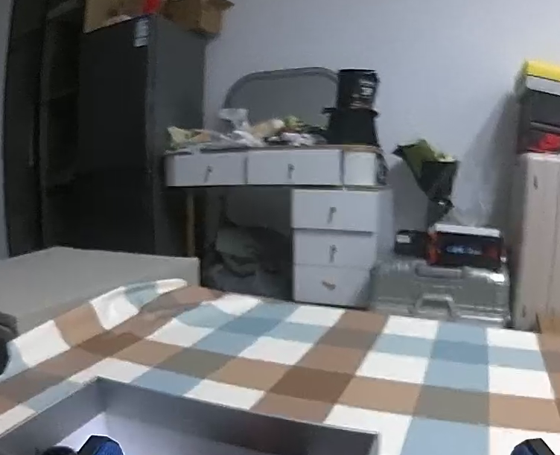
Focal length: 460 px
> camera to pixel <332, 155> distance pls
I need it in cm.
173.4cm.
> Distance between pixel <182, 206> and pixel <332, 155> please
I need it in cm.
83.8cm.
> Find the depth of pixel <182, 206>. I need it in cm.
221.1cm.
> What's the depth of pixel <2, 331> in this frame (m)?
0.461m.
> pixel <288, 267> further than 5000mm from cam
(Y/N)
N.
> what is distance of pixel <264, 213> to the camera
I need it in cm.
230.4cm.
